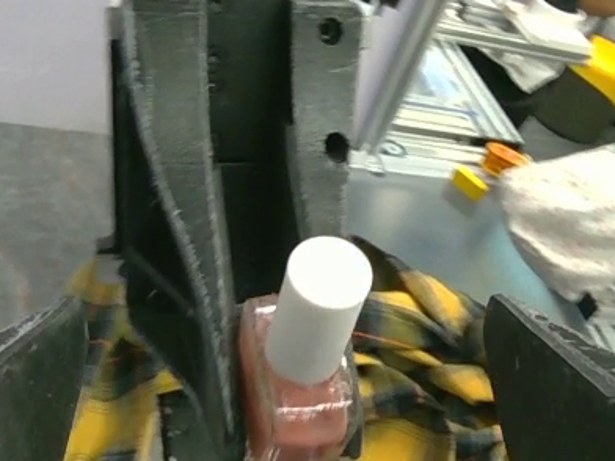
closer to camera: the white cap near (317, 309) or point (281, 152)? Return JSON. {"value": "white cap near (317, 309)"}
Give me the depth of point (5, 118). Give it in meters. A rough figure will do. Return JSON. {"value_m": 0.80}
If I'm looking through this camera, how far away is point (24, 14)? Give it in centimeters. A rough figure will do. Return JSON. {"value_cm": 72}
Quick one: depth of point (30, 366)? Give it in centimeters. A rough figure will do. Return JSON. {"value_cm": 11}
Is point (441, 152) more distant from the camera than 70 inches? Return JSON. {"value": false}
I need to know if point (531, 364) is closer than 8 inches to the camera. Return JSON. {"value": true}
